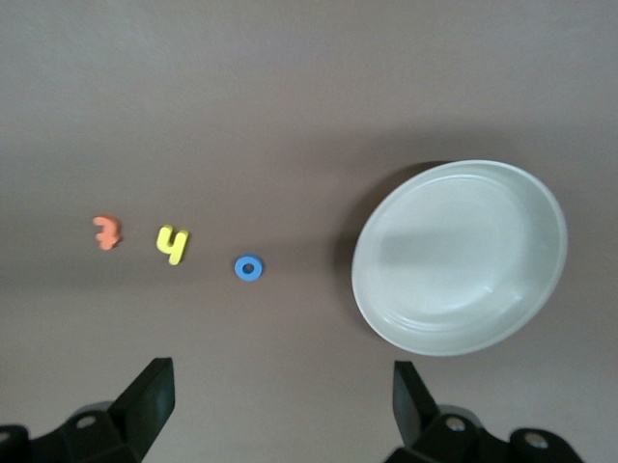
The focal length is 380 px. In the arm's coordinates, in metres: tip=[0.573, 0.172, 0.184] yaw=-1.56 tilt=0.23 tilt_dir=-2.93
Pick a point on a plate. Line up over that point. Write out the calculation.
Plate: pixel (459, 255)
Going straight down, the gripper lands at: (286, 227)
Offset right in the image ≈ 0.165 m
Offset up in the image ≈ -0.032 m
Image right, in the arm's axes = (cos(yaw), sin(yaw)) = (cos(-1.56), sin(-1.56)) = (0.011, -1.000)
Image up, in the arm's axes = (-sin(yaw), cos(yaw)) = (1.000, 0.011)
Move = offset right × image right + offset up × image up = 0.165 × (0.011, -1.000) + (-0.032) × (1.000, 0.011) = (-0.030, -0.165) m
Goal = tip + move = (0.573, 0.172) + (-0.030, -0.165) = (0.543, 0.007) m
Length of the move = √((-0.030)² + (-0.165)²) = 0.168 m
Lined up before the move (within 0.02 m)? 0.168 ≥ 0.02, so no
